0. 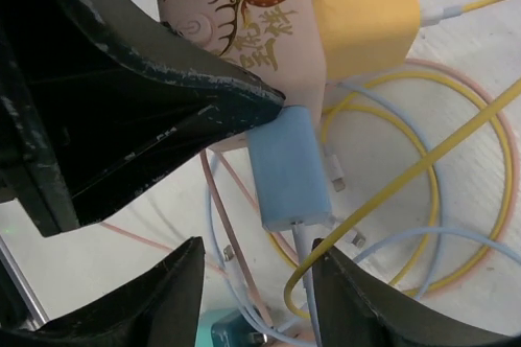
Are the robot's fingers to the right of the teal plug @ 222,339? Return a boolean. true
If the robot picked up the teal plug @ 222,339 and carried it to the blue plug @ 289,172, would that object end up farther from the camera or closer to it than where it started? closer
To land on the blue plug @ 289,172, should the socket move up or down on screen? down
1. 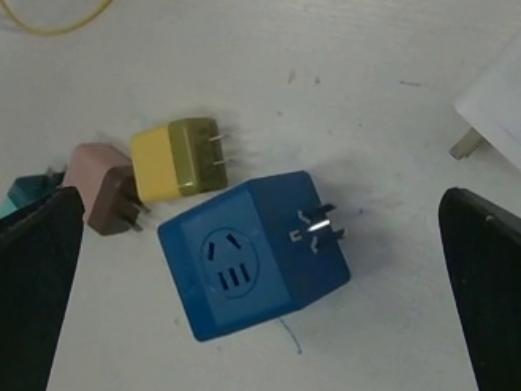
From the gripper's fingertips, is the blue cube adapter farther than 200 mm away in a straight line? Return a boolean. false
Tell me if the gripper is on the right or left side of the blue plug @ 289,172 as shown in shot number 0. left
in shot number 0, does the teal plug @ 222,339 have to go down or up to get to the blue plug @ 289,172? up
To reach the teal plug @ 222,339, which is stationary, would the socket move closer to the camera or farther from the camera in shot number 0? farther
